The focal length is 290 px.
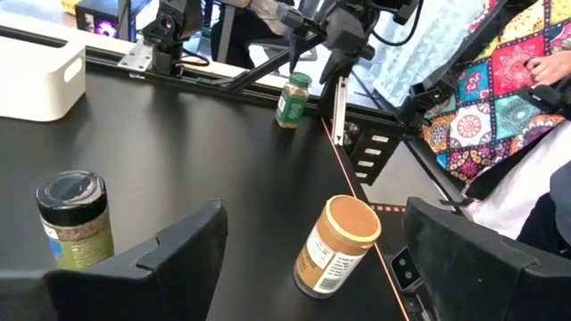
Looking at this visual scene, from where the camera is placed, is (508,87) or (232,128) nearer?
(232,128)

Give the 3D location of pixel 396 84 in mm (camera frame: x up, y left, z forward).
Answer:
(832, -1138, 3027)

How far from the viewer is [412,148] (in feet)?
8.82

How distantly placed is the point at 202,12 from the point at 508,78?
7.099 ft

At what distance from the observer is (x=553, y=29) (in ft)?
5.62

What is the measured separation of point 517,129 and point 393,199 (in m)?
0.89

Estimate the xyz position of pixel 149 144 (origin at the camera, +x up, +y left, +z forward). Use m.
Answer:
(0.028, 0.214, 0.443)

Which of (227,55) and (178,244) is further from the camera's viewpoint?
(227,55)

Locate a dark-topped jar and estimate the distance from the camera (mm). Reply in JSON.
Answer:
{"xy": [76, 218], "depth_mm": 216}

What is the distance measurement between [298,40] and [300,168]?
21.8 centimetres

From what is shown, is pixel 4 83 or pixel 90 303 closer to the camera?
pixel 90 303

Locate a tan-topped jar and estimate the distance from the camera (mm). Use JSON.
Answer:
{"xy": [337, 245], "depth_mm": 273}

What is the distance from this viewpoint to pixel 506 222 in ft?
5.95

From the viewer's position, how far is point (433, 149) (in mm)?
2462

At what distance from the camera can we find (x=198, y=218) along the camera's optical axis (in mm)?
85

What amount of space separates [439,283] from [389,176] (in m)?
2.33

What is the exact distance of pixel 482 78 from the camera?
2120mm

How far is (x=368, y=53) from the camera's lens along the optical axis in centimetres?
50.7

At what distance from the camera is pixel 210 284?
0.285ft
